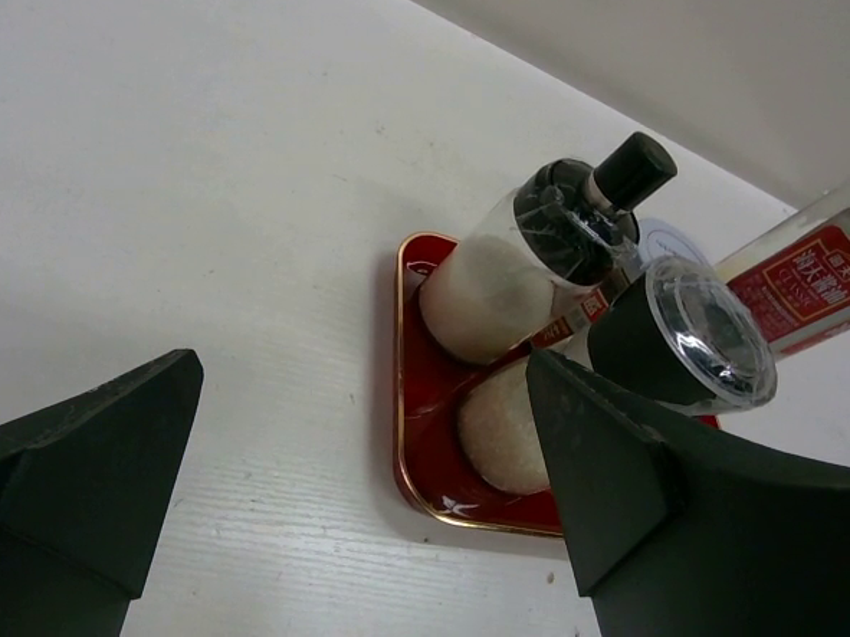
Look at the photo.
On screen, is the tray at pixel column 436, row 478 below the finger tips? yes
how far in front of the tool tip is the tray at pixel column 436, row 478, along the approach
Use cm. 2.4 cm
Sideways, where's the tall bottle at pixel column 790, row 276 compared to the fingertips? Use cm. right: 21.0 cm
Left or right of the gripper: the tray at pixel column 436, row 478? right
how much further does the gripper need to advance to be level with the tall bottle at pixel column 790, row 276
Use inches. 4.1 in
